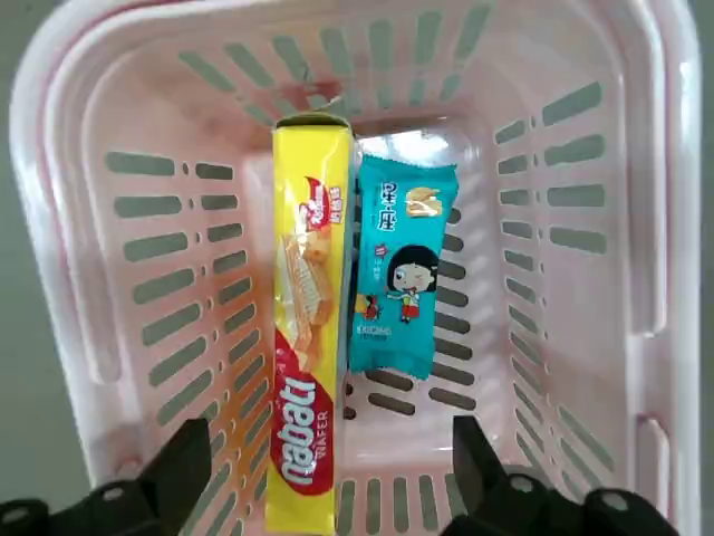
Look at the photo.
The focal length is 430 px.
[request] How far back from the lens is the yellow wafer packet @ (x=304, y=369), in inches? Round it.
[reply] 8 inches
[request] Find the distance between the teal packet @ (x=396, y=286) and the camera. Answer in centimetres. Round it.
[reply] 25 centimetres
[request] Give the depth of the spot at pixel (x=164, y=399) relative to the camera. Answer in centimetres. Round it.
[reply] 17 centimetres
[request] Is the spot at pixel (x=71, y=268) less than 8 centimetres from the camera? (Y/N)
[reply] N
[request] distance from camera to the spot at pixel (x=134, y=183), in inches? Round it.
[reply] 7 inches
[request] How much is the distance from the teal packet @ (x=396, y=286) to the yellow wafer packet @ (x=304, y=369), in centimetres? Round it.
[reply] 8 centimetres
